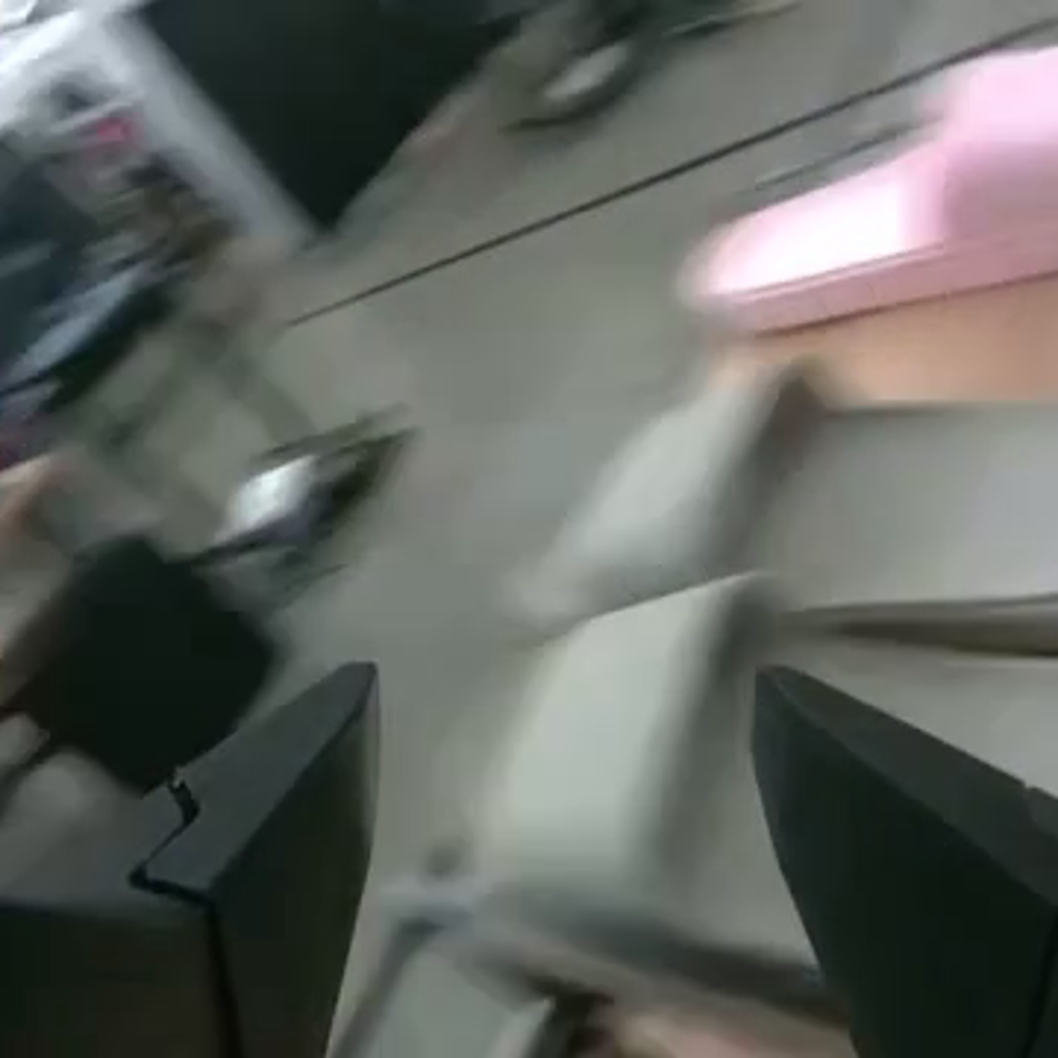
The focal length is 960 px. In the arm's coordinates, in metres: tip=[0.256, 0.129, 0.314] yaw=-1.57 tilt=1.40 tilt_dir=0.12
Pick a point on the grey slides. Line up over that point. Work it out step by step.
Grey slides: at (915, 559)
Spot straight below the gripper: below the image
Offset right in the image ≈ 0.051 m
Offset up in the image ≈ 0.152 m
Image right, in the arm's axes = (cos(yaw), sin(yaw)) = (cos(-1.57), sin(-1.57)) = (0.001, -1.000)
Image up, in the arm's axes = (-sin(yaw), cos(yaw)) = (1.000, 0.001)
Move = offset right × image right + offset up × image up = 0.051 × (0.001, -1.000) + 0.152 × (1.000, 0.001) = (0.152, -0.051) m
Goal = tip + move = (0.256, 0.129) + (0.152, -0.051) = (0.408, 0.078) m
Distance to move = √(0.152² + (-0.051)²) = 0.160 m
Lined up already (within 0.02 m)? 0.160 ≥ 0.02, so no
